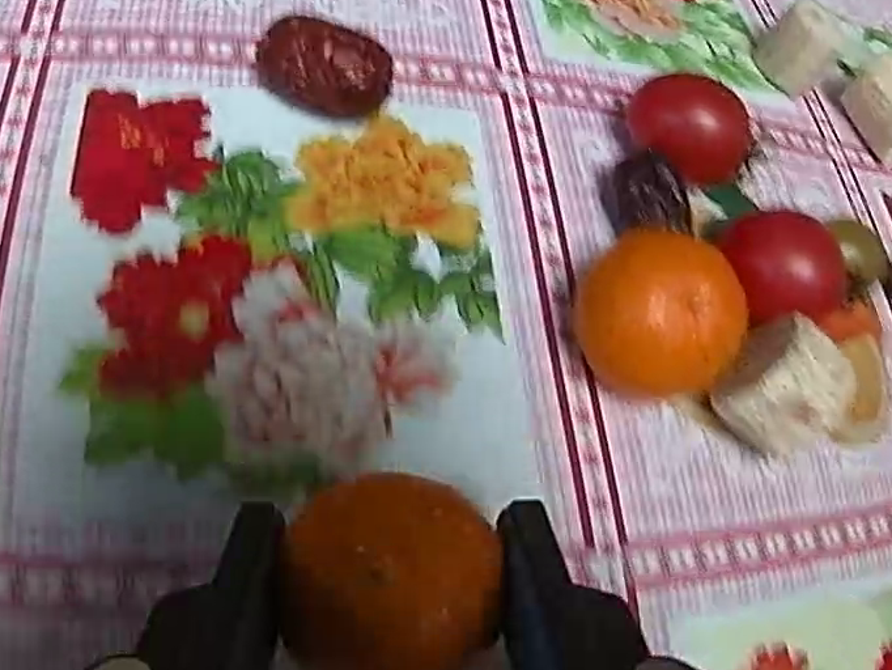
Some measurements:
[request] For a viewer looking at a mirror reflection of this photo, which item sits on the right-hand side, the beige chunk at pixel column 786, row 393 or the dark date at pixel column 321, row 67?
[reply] the dark date
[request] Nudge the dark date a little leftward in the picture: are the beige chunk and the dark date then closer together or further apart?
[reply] further apart
